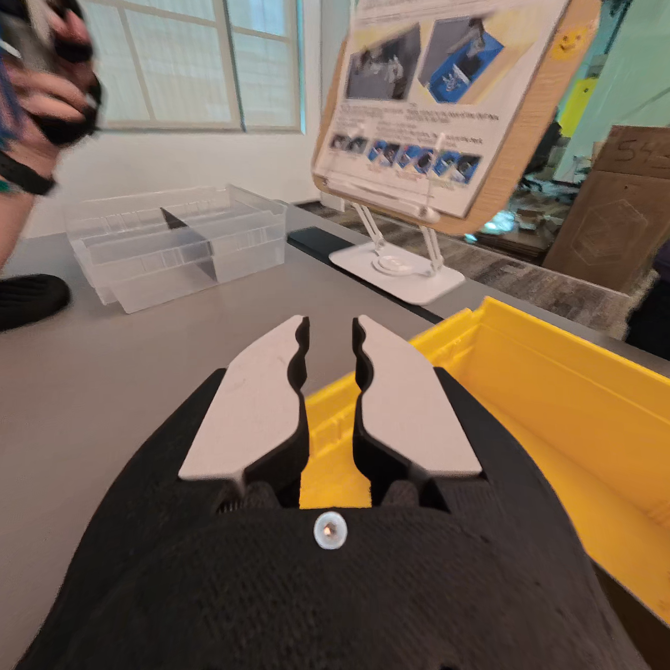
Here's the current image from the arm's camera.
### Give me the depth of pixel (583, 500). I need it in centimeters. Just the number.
22.5

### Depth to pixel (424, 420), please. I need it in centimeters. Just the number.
7.6

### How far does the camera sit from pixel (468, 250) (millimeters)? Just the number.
2607

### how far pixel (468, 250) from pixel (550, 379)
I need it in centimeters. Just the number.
271.2

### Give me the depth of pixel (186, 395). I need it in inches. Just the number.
11.4

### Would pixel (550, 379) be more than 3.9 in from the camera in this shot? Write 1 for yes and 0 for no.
1

